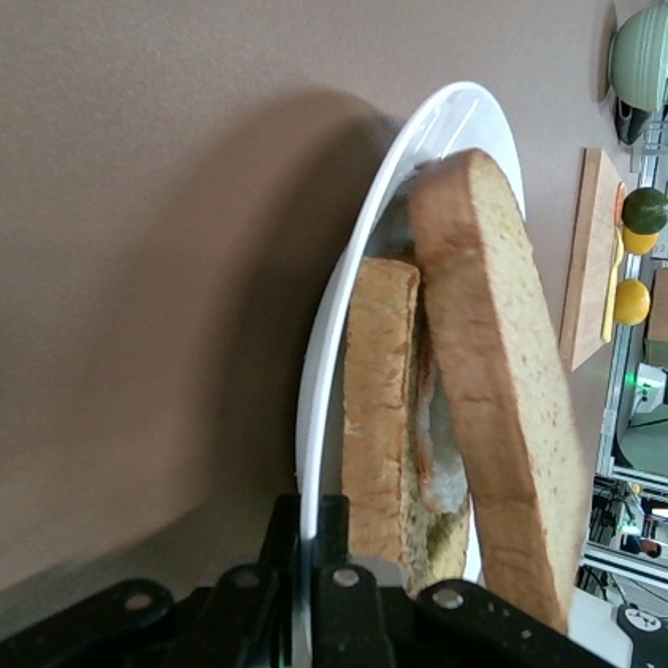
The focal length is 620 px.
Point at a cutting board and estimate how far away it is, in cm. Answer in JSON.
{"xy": [600, 180], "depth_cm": 65.8}
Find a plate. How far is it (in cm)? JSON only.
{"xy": [459, 118], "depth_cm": 21.1}
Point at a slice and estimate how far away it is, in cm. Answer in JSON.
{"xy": [494, 338], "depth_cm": 16.0}
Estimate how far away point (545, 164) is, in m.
0.47
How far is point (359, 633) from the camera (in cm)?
9.4
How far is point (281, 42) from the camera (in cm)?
16.3
